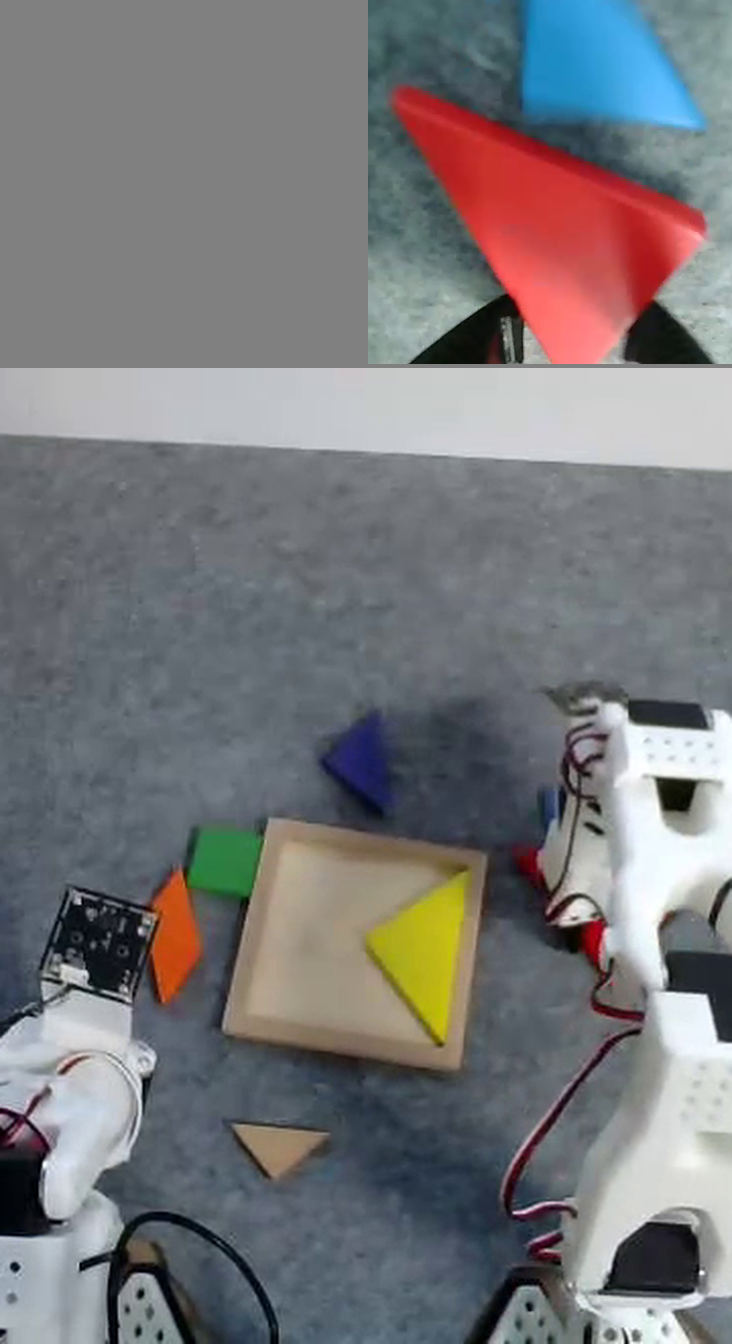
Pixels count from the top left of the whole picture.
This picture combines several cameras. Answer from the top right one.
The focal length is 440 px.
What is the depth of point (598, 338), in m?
0.116
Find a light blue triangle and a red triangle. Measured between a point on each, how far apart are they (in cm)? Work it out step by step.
Light blue triangle: pixel (597, 63), depth ~ 8.1 cm
Red triangle: pixel (558, 235), depth ~ 9.8 cm
Offset in the image plane ~ 3.3 cm
Depth offset = 9.8 - 8.1 = 1.7 cm
Straight-line distance = sqrt(offset in the image plane**2 + depth offset**2) = sqrt(3.3**2 + 1.7**2) = 3.7 cm
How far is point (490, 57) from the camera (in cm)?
8.3
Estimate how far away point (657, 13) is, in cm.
7.6
